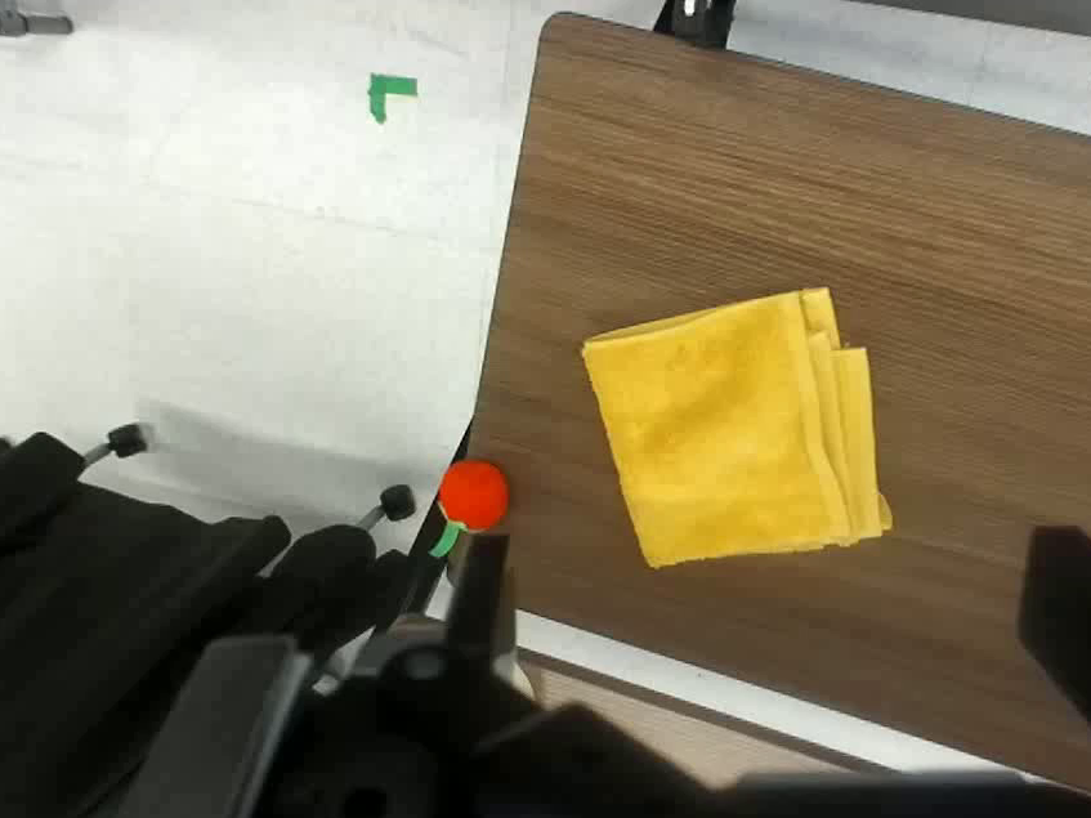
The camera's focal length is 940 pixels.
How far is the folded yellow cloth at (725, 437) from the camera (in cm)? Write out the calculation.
Actual span ≈ 19.1 cm
Edge pixels: (614, 461), (874, 407)
Span in the image = √((874 - 614)² + (461 - 407)²) = 266 px
Depth = focal length × actual span / span in the image = 940 × 19.1 / 266 = 67.5 cm
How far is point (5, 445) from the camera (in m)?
1.734
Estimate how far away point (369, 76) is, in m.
1.346
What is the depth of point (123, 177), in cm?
149.7
